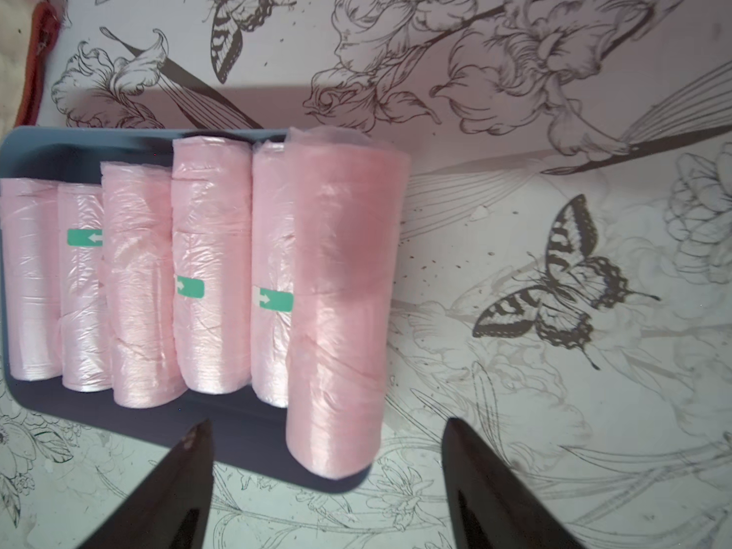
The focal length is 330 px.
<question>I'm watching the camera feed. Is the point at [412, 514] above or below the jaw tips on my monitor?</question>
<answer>The point at [412, 514] appears below the jaw tips in the picture.</answer>
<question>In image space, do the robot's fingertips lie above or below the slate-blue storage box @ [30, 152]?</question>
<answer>The robot's fingertips appear below the slate-blue storage box @ [30, 152] in the frame.</answer>
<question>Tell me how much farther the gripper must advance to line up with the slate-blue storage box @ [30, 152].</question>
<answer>Roughly 7.0 in.</answer>
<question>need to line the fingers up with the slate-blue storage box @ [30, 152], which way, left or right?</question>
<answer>That's left.</answer>
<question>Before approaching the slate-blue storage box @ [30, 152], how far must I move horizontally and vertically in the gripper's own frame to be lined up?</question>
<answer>You'd move 8.4 in to the left and 1.6 in up.</answer>
